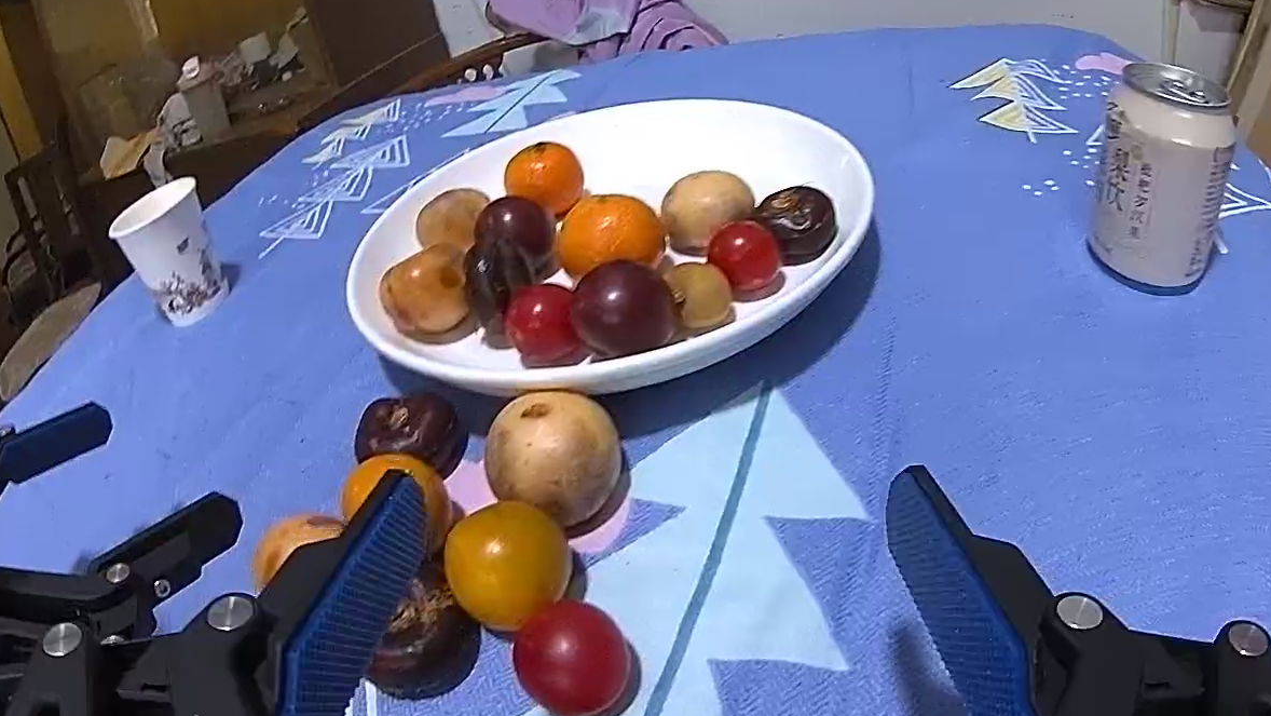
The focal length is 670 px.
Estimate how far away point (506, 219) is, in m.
0.30
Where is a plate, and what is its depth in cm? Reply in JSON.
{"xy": [829, 167], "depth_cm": 32.8}
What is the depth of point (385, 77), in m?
1.27
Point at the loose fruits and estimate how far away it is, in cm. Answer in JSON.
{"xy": [554, 456], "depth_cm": 19.6}
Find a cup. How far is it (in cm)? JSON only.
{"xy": [171, 254], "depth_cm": 35.0}
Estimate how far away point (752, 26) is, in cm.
134.8
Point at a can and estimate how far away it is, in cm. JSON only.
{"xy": [1160, 189], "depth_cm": 21.7}
